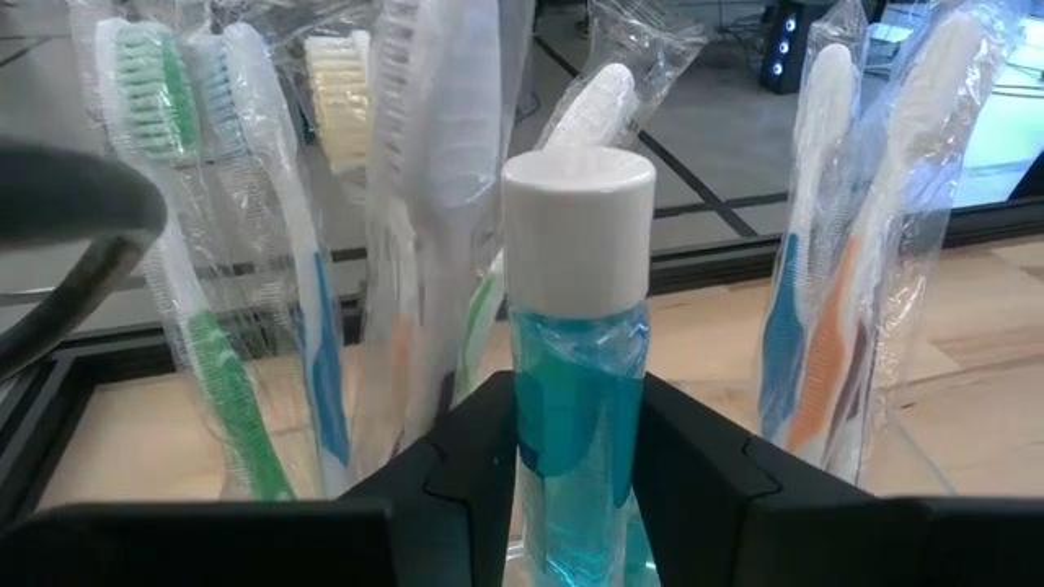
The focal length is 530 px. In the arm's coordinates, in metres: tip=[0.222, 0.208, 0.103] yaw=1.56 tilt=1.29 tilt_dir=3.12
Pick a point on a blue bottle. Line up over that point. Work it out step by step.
Blue bottle: at (575, 392)
Going straight down, the gripper lands at: (574, 390)
Gap right in the image ≈ -0.004 m
Gap up in the image ≈ -0.022 m
Image right, in the arm's axes = (cos(yaw), sin(yaw)) = (cos(1.56), sin(1.56)) = (0.011, 1.000)
Image up, in the arm's axes = (-sin(yaw), cos(yaw)) = (-1.000, 0.011)
Move = gap right × image right + gap up × image up = -0.004 × (0.011, 1.000) + (-0.022) × (-1.000, 0.011) = (0.022, -0.004) m
Target = tip + move = (0.222, 0.208) + (0.022, -0.004) = (0.244, 0.204) m
Length of the move = √(0.022² + (-0.004)²) = 0.022 m
Already lined up (within 0.02 m)? 0.022 ≥ 0.02, so no
